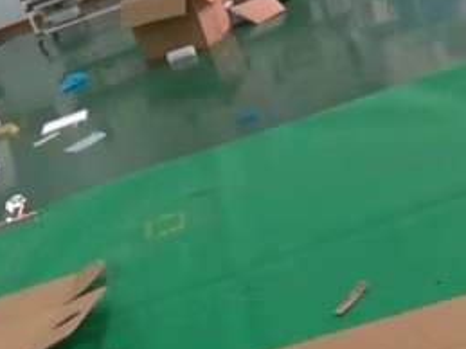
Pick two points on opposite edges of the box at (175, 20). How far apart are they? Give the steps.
Physical span ≈ 60.4 cm
Edge pixels: (136, 34), (226, 3)
Apparent span = sqrt((226 - 136)^2 + (34 - 3)^2) = 95 px
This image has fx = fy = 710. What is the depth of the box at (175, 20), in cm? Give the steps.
Depth = focal length * physical span / apparent span = 710 * 60.4 / 95 = 451.4 cm
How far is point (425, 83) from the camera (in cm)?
77.0
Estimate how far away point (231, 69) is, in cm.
407.2
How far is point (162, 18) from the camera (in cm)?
434.2
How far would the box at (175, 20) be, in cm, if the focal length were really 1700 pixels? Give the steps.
Depth = focal length * physical span / apparent span = 1700 * 60.4 / 95 = 1080.8 cm
